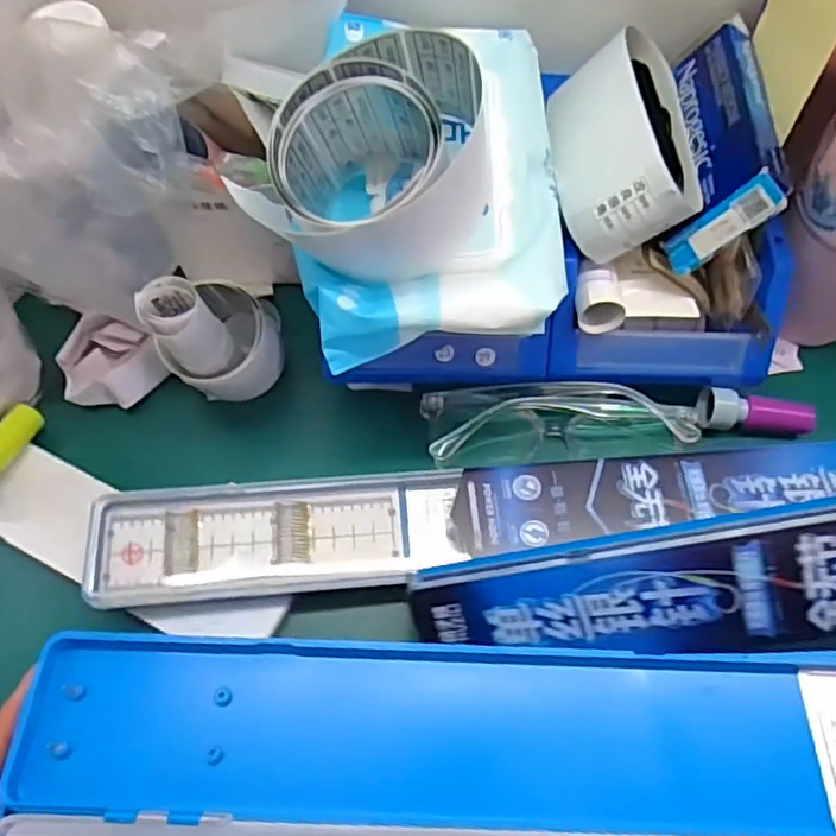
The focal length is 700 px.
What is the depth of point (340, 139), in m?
0.261
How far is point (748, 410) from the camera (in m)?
0.376
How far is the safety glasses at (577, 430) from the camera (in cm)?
38.1
